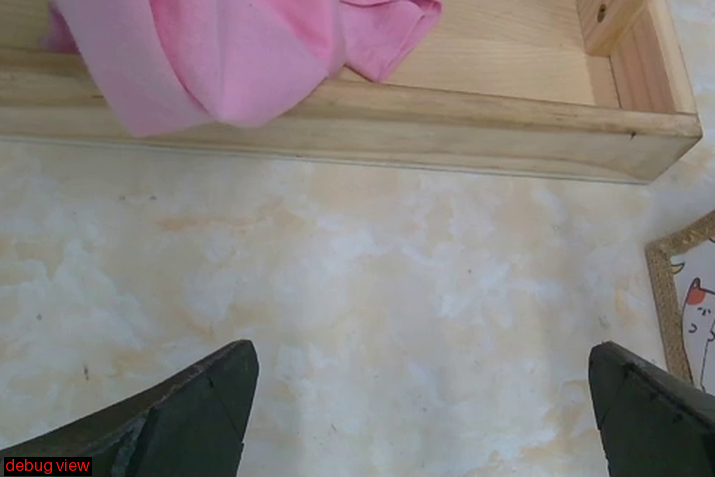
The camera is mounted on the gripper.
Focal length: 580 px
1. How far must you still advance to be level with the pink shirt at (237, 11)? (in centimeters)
~16.2 cm
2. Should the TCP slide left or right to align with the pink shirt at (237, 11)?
Left
